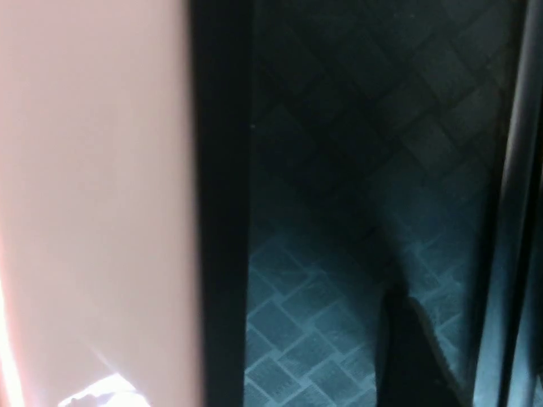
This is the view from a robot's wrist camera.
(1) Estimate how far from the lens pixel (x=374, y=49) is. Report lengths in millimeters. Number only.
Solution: 100
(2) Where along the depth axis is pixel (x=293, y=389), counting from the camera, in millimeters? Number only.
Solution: 124
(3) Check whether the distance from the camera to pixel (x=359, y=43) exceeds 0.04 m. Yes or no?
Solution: Yes.
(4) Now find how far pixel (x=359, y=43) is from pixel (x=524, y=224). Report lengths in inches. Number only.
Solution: 2.1
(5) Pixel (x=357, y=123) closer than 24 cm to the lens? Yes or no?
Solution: Yes.
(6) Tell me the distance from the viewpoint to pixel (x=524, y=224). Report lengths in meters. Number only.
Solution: 0.109
